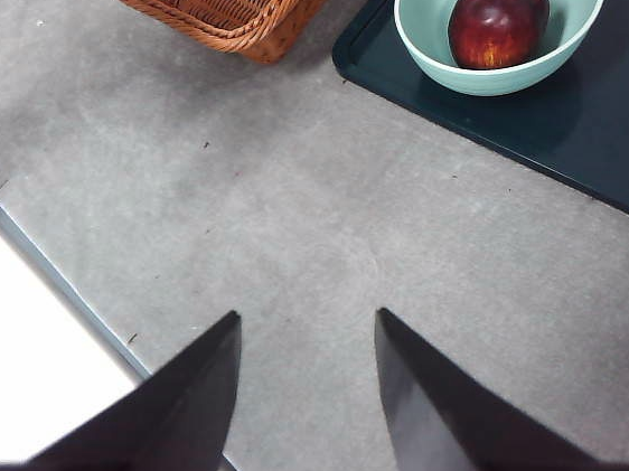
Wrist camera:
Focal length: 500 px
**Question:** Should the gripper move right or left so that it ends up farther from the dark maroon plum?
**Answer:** left

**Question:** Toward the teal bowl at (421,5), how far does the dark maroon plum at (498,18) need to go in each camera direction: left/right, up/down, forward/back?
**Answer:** left 0.035 m, up 0.026 m and forward 0.045 m

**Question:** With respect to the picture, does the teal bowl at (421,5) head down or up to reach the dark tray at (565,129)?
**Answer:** down

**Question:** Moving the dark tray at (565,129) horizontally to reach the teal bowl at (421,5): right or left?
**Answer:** left

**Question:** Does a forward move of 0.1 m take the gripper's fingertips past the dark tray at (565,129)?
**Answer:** no

